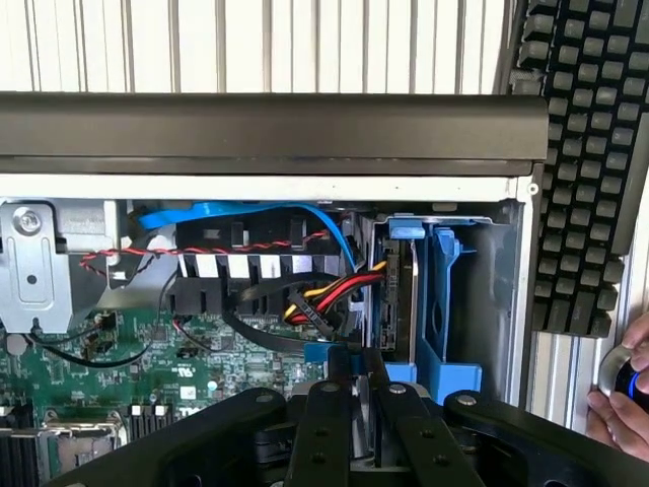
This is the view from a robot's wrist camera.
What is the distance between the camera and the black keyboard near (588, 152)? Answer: 31.7 centimetres
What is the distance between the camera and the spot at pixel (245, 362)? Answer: 35.1 centimetres
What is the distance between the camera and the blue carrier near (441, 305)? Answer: 23.2 centimetres
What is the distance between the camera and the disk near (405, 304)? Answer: 20.7 centimetres
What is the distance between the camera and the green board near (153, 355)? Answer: 35.1 centimetres
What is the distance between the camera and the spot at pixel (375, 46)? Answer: 34.0 centimetres
